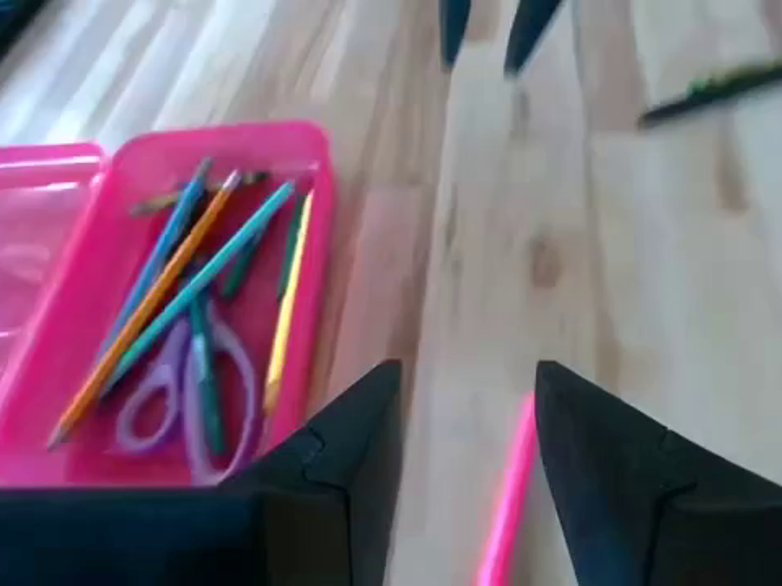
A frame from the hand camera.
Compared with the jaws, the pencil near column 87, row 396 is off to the left.
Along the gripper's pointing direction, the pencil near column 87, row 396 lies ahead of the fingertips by 14.4 cm.
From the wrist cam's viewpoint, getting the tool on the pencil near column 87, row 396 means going down.
